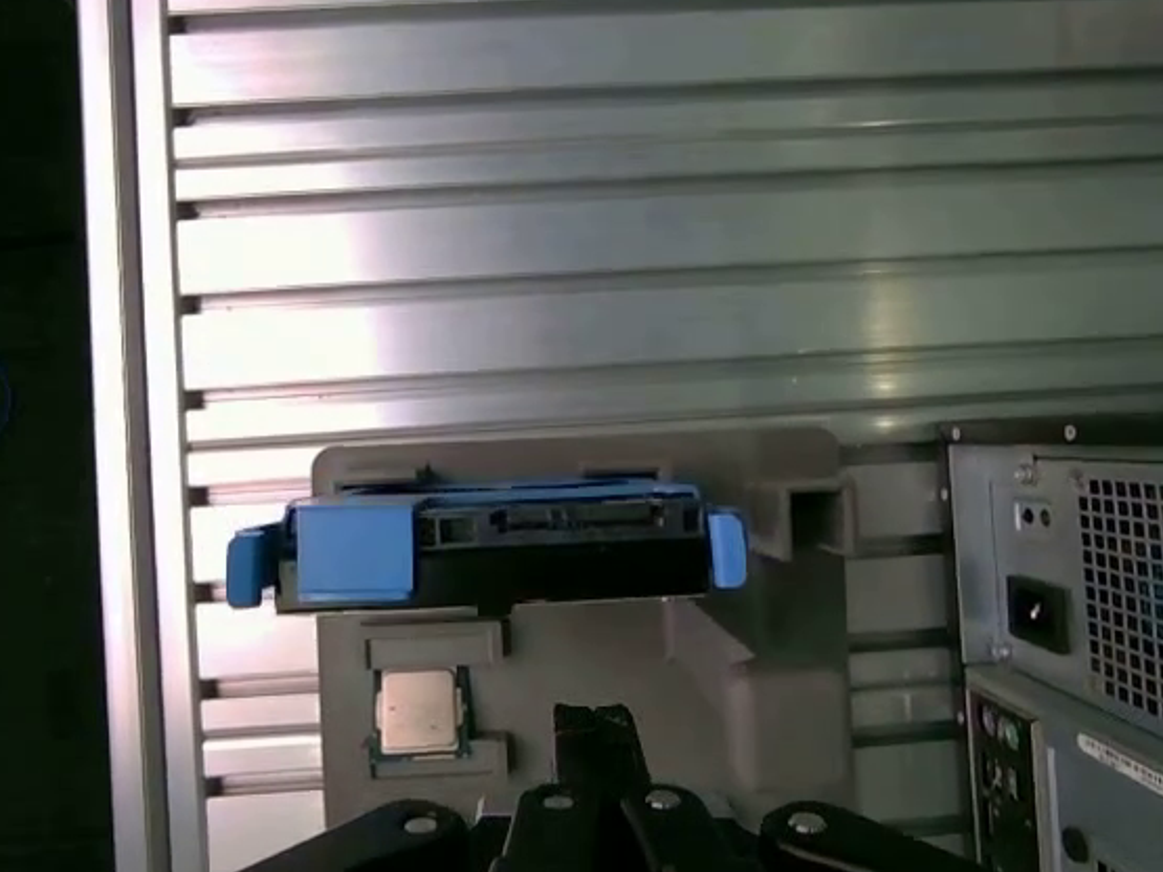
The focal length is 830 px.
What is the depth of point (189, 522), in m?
0.34
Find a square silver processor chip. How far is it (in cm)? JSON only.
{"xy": [415, 699], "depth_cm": 32.7}
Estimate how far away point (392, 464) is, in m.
0.34
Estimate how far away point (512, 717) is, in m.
0.34
